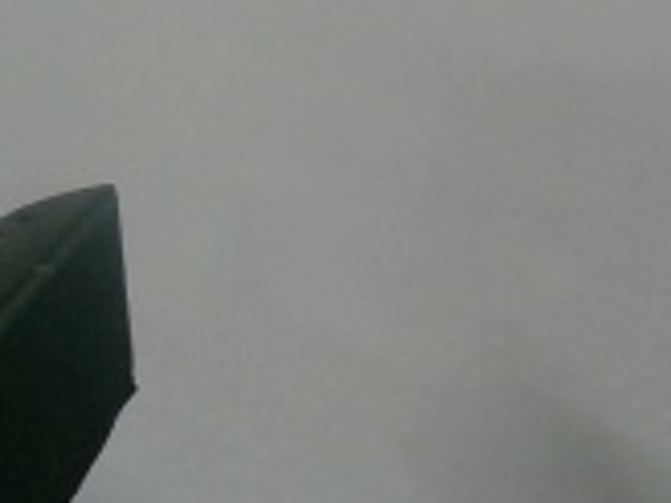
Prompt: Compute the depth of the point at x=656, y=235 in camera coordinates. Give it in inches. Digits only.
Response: 6.1

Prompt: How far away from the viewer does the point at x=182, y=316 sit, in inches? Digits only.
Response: 6.3

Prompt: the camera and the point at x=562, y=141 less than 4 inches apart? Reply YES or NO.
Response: NO

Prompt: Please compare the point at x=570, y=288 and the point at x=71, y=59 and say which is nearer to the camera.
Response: point at x=570, y=288

